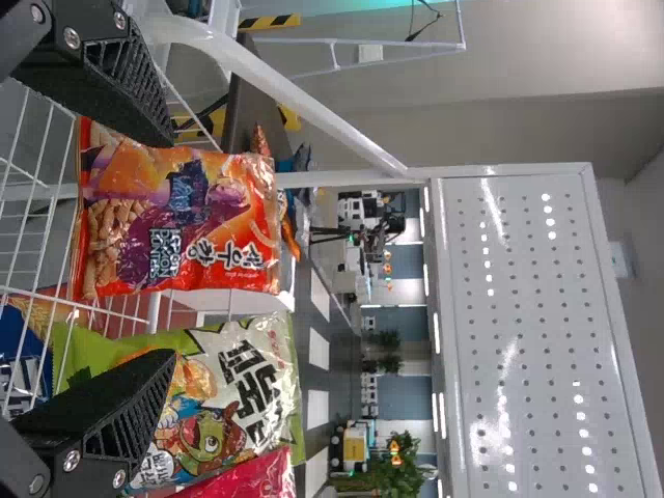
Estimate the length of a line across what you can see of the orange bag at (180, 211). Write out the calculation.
Physical size ≈ 21.0 cm
Edge pixels: (78, 208), (277, 214)
Size in the image = √((277 - 78)² + (214 - 208)²) = 199 px
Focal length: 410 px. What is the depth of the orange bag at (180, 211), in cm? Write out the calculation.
Depth = focal length · physical size / size in the image = 410 · 21.0 / 199 = 43.3 cm
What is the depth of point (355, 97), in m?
2.042
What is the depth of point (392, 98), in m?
2.004
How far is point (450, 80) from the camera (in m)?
1.956
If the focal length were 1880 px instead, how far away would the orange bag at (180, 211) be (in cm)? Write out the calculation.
Depth = focal length · physical size / size in the image = 1880 · 21.0 / 199 = 198.4 cm
